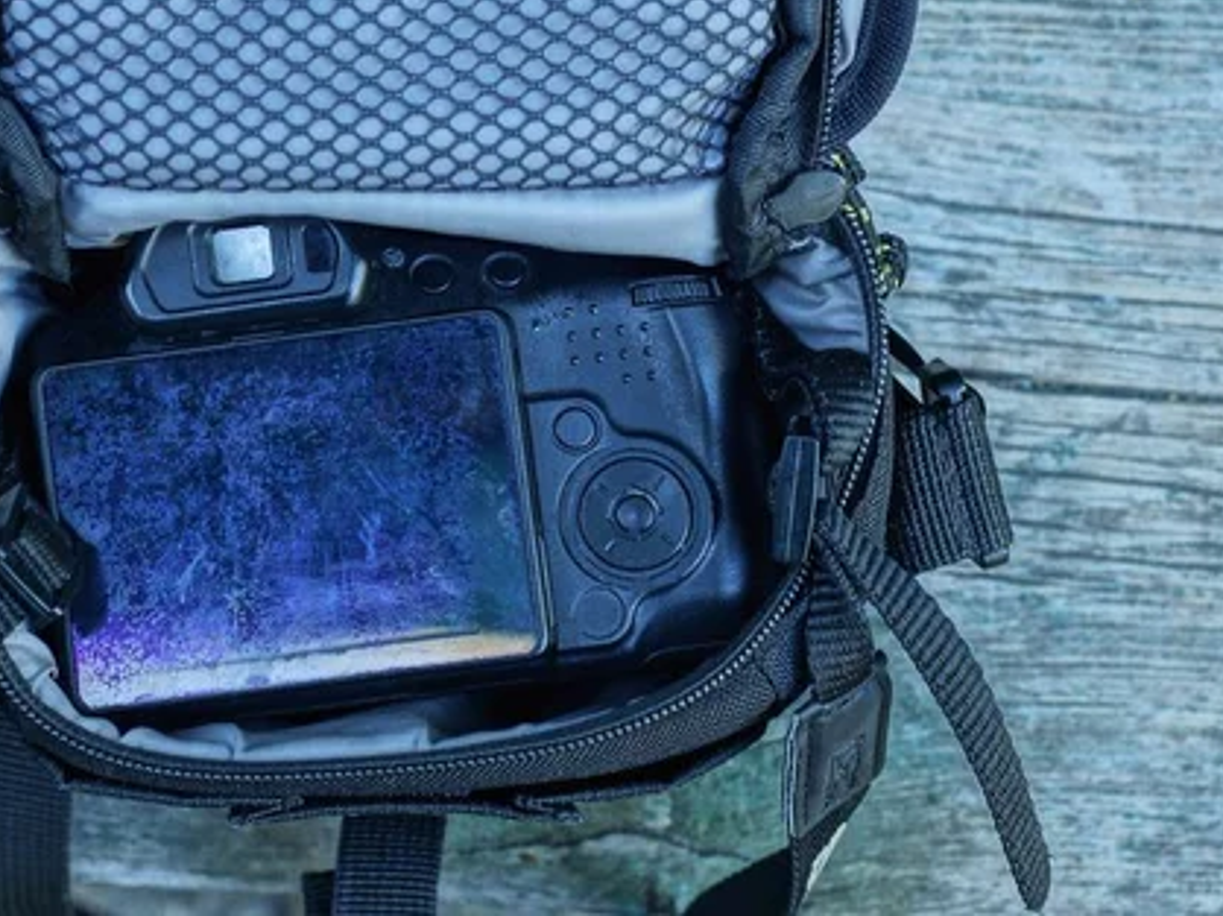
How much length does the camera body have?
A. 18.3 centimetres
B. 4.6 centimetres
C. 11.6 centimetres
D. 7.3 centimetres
C
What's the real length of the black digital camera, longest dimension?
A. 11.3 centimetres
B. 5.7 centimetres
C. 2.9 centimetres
A
